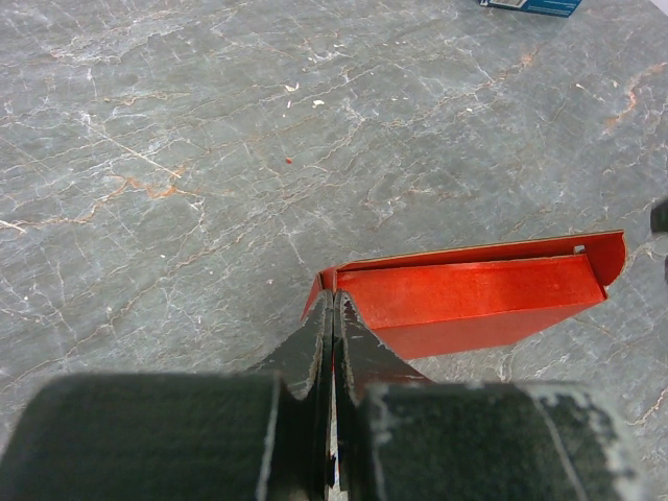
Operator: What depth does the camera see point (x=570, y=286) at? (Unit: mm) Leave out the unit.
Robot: 177
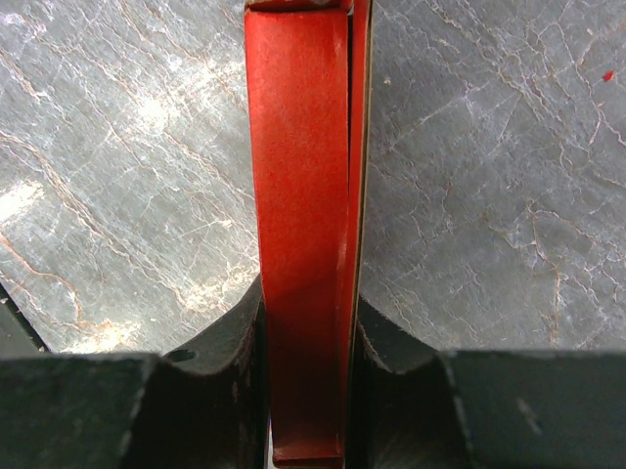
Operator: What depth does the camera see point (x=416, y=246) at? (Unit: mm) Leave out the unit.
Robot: 181
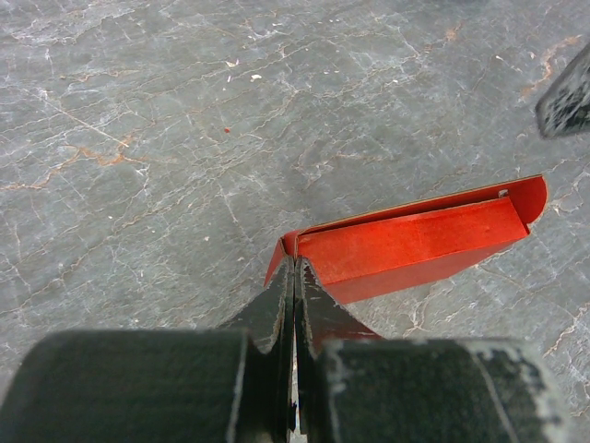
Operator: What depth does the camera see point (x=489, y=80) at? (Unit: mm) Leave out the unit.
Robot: 363
